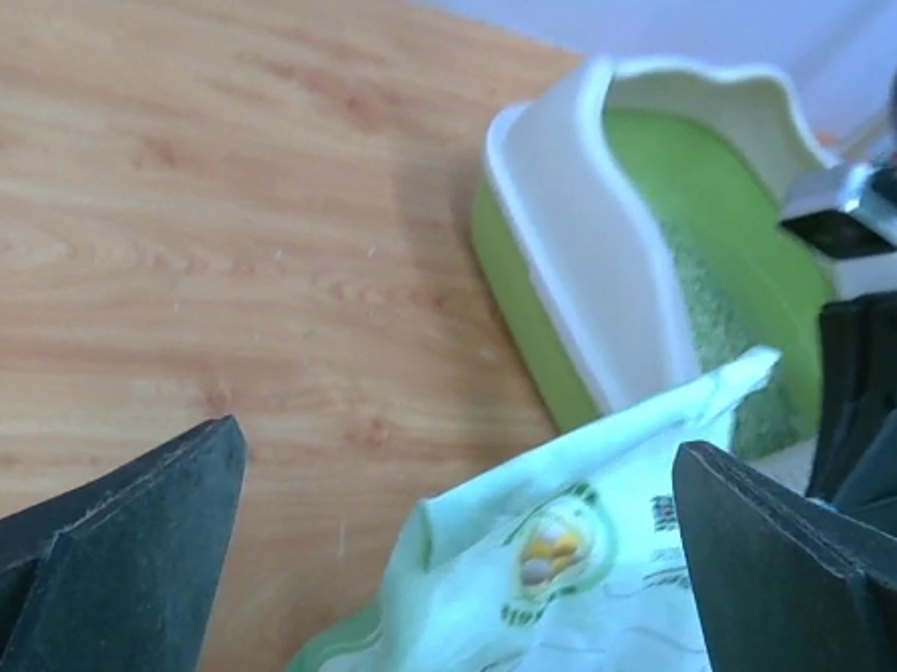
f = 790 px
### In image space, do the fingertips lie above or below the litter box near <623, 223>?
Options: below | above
below

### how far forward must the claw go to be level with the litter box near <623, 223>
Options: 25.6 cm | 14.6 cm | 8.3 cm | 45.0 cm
25.6 cm

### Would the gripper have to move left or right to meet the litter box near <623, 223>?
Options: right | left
right

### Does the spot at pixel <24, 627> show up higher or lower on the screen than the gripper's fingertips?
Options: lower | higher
lower

